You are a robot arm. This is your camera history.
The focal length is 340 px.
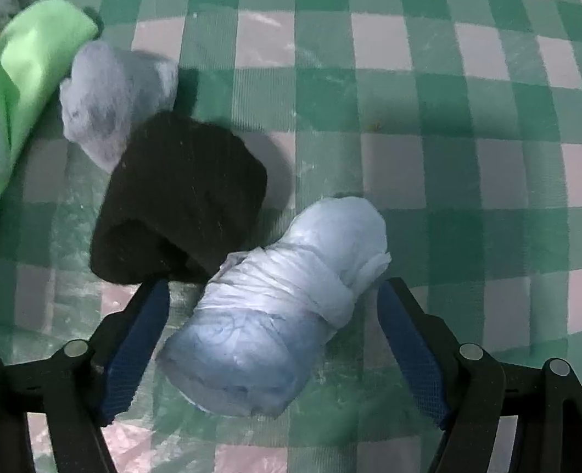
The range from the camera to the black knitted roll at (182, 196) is 11 cm.
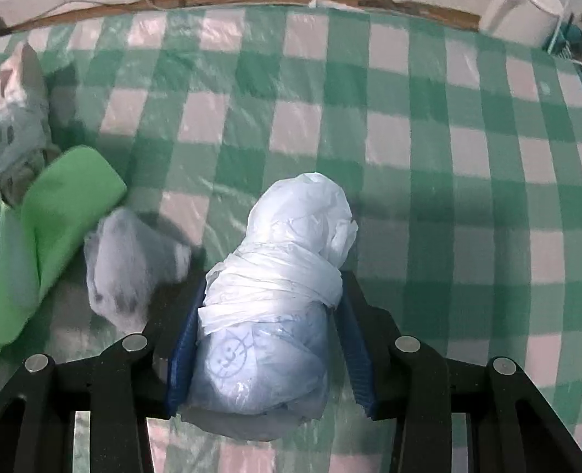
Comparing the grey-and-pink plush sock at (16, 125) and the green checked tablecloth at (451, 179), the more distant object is the green checked tablecloth.
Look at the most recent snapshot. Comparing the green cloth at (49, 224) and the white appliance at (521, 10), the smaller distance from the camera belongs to the green cloth.
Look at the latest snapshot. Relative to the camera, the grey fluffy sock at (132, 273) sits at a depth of 15 cm.
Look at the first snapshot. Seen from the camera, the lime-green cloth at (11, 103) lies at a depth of 13 cm.
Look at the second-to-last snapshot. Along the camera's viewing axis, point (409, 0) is 15 cm out.
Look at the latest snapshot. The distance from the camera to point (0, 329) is 15 cm.
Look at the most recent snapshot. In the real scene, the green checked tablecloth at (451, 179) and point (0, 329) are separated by 31 cm, point to point.
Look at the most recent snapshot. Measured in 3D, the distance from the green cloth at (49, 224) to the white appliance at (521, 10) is 82 cm.
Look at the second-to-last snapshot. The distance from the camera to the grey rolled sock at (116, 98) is 11 cm.
